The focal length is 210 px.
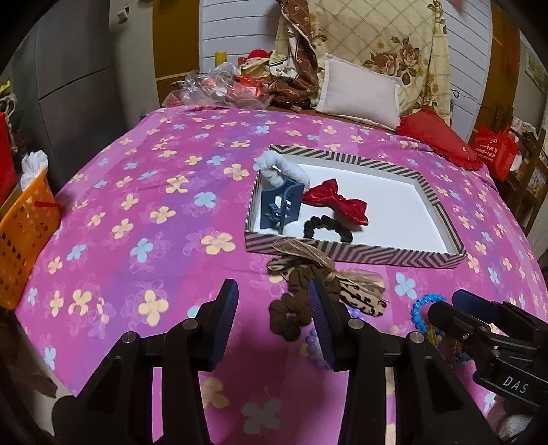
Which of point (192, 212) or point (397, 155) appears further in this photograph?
point (397, 155)

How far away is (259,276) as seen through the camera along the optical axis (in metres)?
0.234

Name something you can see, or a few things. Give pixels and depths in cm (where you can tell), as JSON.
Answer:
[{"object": "leopard bow", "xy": [356, 291], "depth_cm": 19.6}, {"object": "brown scrunchie", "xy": [286, 316], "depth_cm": 18.9}, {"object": "orange basket", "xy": [24, 236]}, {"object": "striped box", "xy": [356, 255], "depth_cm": 23.5}, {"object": "red cushion", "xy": [438, 137], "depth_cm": 59.2}, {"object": "blue bead bracelet", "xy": [423, 313]}]

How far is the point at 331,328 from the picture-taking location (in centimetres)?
7.6

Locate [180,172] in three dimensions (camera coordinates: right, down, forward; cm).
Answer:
(-18.2, -11.3, 37.0)

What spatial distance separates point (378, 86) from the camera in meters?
0.748

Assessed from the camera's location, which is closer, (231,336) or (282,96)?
(231,336)

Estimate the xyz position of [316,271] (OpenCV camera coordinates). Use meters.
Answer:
(0.042, 0.041, 0.201)

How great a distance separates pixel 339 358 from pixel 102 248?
0.336 m

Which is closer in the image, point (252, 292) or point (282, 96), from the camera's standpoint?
point (252, 292)

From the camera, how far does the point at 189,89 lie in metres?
0.650

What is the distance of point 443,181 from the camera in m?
0.435

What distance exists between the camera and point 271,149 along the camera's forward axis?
14.98 inches

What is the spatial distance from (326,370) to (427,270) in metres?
0.203

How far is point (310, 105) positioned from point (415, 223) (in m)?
0.753

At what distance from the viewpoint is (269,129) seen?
1.735ft

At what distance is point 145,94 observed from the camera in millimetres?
1049

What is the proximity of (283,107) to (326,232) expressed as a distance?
76.3 cm
